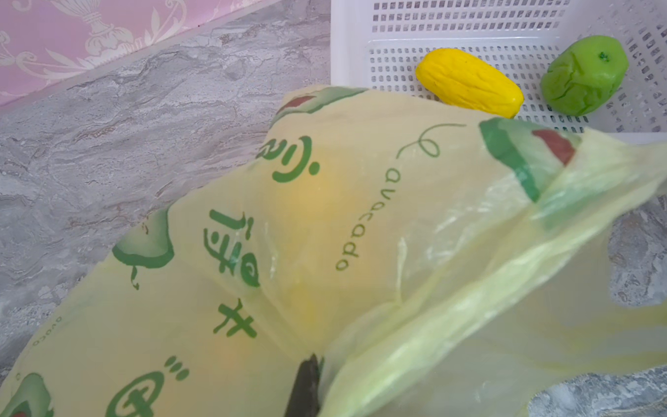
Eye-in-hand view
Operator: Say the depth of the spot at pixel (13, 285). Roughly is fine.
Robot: The depth is 334 millimeters.
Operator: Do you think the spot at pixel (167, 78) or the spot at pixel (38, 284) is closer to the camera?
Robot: The spot at pixel (38, 284).
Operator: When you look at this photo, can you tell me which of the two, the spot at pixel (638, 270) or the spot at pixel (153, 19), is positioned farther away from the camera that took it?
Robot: It would be the spot at pixel (153, 19).
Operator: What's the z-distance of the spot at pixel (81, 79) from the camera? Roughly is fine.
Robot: Depth: 438 millimeters.
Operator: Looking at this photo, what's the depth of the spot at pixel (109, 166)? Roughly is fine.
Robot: Maybe 387 millimeters.
